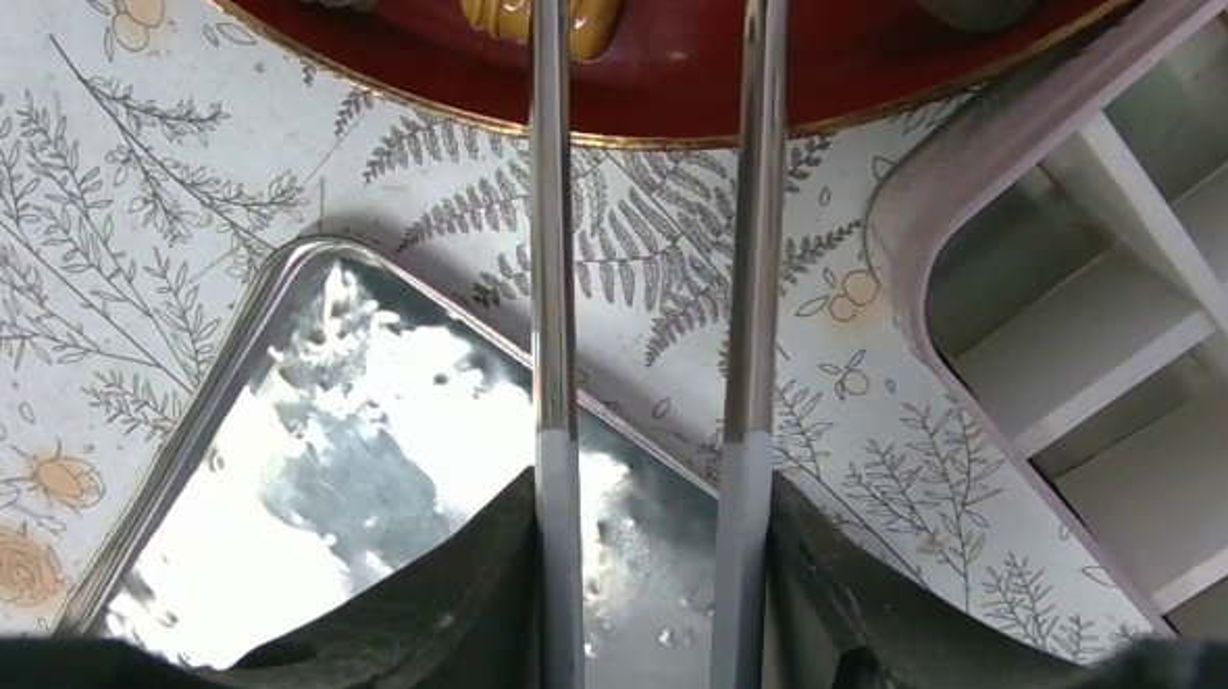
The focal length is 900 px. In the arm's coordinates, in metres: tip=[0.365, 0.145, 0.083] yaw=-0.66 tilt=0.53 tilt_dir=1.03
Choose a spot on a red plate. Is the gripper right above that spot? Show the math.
Red plate: at (879, 59)
Spot straight below the gripper: (679, 342)
Offset right in the image ≈ 0.042 m
Offset up in the image ≈ 0.067 m
Image right, in the arm's axes = (cos(yaw), sin(yaw)) = (cos(-0.66), sin(-0.66)) = (0.790, -0.613)
Image up, in the arm's axes = (-sin(yaw), cos(yaw)) = (0.613, 0.790)
Move = offset right · image right + offset up · image up = 0.042 · (0.790, -0.613) + 0.067 · (0.613, 0.790) = (0.074, 0.027) m
Goal = tip + move = (0.365, 0.145) + (0.074, 0.027) = (0.439, 0.172) m
Distance to move = √(0.074² + 0.027²) = 0.079 m
Lined up (within 0.02 m)? 0.079 ≥ 0.02, so no
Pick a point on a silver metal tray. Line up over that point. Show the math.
Silver metal tray: at (352, 438)
Spot straight below the gripper: (679, 342)
Offset right in the image ≈ -0.086 m
Offset up in the image ≈ -0.026 m
Image right, in the arm's axes = (cos(yaw), sin(yaw)) = (cos(-0.66), sin(-0.66)) = (0.790, -0.613)
Image up, in the arm's axes = (-sin(yaw), cos(yaw)) = (0.613, 0.790)
Move = offset right · image right + offset up · image up = -0.086 · (0.790, -0.613) + (-0.026) · (0.613, 0.790) = (-0.084, 0.032) m
Goal = tip + move = (0.365, 0.145) + (-0.084, 0.032) = (0.281, 0.177) m
Distance to move = √((-0.084)² + 0.032²) = 0.090 m
Lined up before moving (within 0.02 m)? 0.090 ≥ 0.02, so no
